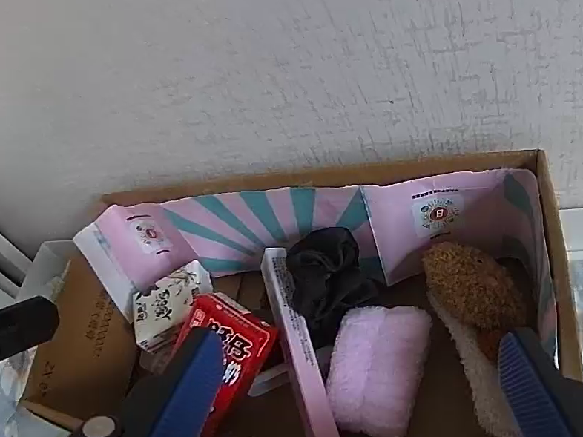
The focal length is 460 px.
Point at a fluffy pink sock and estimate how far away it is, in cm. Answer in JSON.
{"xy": [377, 362], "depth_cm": 22.1}
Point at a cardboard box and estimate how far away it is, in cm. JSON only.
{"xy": [442, 426], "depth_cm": 22.1}
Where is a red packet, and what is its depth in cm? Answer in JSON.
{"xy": [245, 335], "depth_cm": 22.7}
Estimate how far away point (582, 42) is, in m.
0.174
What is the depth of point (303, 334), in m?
0.233
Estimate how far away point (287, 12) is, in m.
0.192
